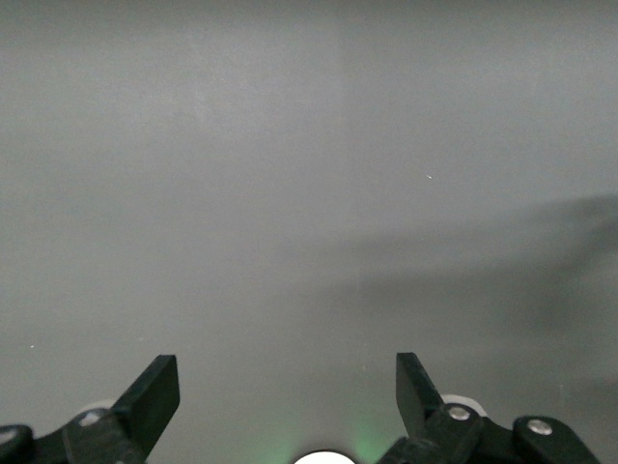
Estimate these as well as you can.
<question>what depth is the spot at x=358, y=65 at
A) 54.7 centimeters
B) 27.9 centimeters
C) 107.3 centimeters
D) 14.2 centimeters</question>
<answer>A</answer>
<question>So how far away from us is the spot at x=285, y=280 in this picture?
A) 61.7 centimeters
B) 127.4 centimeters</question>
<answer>A</answer>
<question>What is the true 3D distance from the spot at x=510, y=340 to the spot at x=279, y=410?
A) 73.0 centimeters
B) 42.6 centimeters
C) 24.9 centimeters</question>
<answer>B</answer>
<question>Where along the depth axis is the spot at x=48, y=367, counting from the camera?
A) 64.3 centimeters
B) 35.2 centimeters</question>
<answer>A</answer>
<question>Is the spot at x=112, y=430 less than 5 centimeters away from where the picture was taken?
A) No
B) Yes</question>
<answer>A</answer>
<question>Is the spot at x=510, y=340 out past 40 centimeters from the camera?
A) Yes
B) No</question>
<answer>A</answer>
